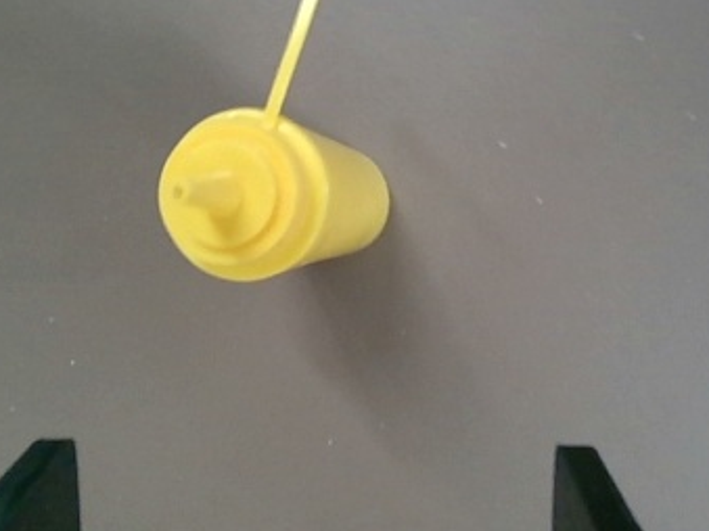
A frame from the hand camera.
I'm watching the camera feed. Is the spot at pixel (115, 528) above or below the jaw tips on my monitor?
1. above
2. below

2

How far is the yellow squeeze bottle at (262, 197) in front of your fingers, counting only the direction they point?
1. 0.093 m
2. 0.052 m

2

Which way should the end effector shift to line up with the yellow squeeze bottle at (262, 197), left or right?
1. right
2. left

2

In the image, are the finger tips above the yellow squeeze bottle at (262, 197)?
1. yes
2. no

2

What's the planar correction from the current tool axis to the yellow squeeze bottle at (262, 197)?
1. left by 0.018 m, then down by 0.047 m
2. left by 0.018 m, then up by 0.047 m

2

